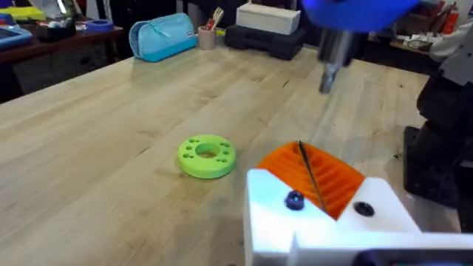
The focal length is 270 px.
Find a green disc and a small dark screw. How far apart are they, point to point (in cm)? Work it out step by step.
Green disc: at (205, 151), depth ≈ 44.2 cm
Small dark screw: at (294, 199), depth ≈ 13.7 cm
Difference across the image ≈ 7.8 cm
Depth difference = 44.2 - 13.7 = 30.5 cm
Straight-line distance = √(difference across the image² + depth difference²) = √(7.8² + 30.5²) = 31.5 cm
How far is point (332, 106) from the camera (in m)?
0.62
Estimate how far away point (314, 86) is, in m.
0.70
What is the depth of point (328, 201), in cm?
14.7
